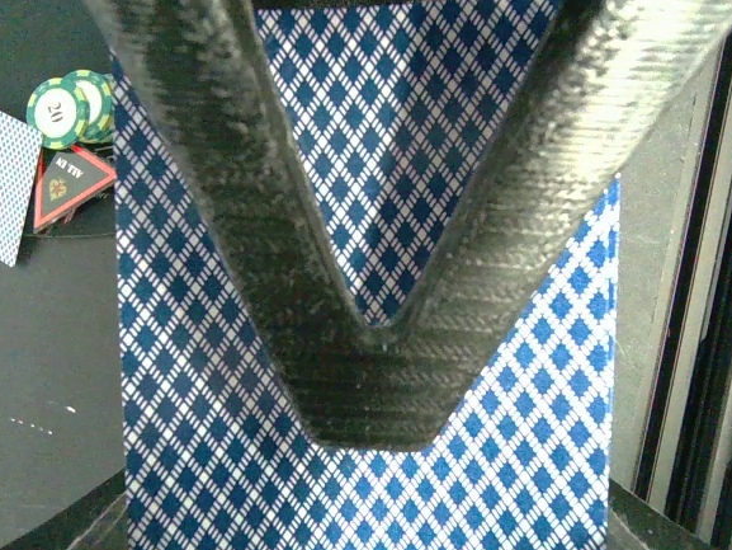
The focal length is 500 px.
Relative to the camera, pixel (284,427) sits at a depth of 67 mm.
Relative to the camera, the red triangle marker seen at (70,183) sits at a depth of 282 mm.
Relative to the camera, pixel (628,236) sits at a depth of 251 mm.
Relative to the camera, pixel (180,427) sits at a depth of 67 mm.
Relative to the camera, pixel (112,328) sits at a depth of 290 mm.
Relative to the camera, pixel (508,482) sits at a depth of 66 mm.
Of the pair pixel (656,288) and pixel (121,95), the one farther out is pixel (656,288).
